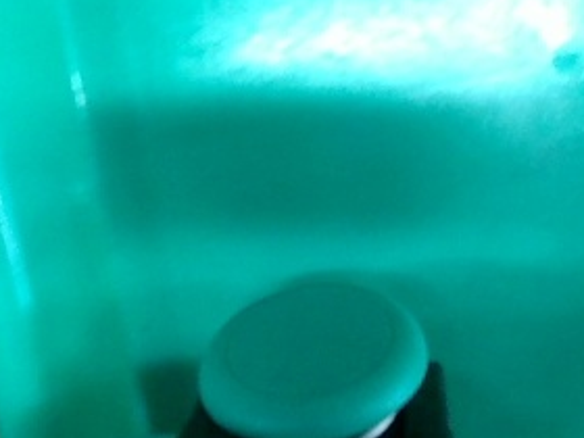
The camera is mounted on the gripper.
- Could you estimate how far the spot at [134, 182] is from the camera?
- roughly 18.3cm
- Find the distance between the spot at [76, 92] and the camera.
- roughly 18.0cm
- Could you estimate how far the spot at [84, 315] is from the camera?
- roughly 17.8cm
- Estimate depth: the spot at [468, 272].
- roughly 17.8cm
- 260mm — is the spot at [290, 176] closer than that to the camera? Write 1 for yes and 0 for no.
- 1
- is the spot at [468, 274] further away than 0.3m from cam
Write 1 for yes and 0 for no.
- 0
